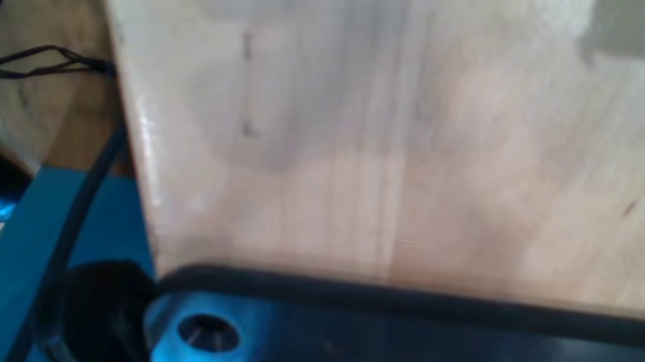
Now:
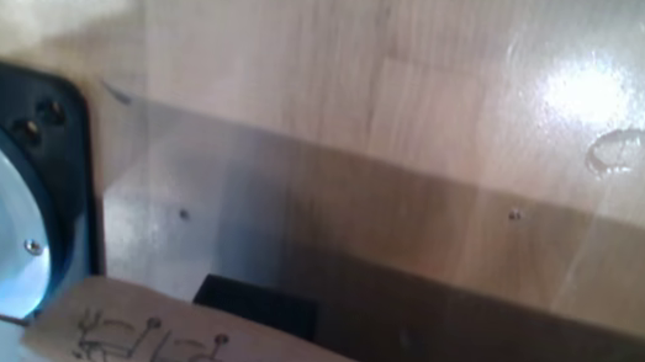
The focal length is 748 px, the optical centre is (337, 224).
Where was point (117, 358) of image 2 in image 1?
out of view
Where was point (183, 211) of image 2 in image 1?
out of view
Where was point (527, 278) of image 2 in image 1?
out of view
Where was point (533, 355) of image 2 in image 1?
out of view
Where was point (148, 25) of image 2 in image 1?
out of view
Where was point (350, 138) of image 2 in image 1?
out of view
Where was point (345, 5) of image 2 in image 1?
out of view
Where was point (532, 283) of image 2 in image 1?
out of view
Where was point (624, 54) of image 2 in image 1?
out of view
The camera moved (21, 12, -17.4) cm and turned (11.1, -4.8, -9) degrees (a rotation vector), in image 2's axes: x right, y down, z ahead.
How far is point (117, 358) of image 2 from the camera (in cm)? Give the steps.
In image 1: out of view, so can't triangulate
Depth by eye ≈ 21.7 cm
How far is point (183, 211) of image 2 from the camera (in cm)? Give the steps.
In image 1: out of view, so can't triangulate
Depth by eye ≈ 30.9 cm
